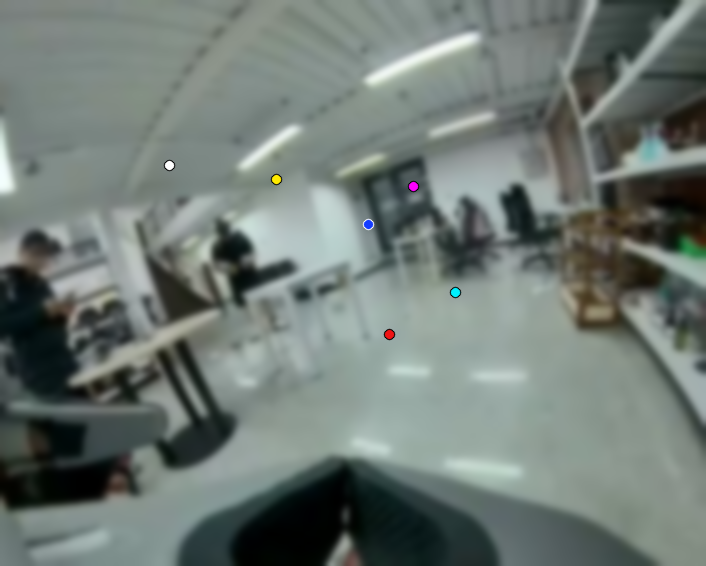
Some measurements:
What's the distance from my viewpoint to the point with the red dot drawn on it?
roughly 2.41 metres

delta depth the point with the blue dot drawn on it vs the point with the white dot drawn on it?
roughly 2.88 metres

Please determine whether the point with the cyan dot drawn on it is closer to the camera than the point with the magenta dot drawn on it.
yes

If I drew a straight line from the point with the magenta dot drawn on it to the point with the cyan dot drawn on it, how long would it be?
roughly 3.52 metres

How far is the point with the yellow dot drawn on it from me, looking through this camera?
roughly 5.54 metres

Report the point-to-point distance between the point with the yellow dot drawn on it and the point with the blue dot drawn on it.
roughly 2.31 metres

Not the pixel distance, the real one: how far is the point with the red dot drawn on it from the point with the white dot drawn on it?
roughly 3.92 metres

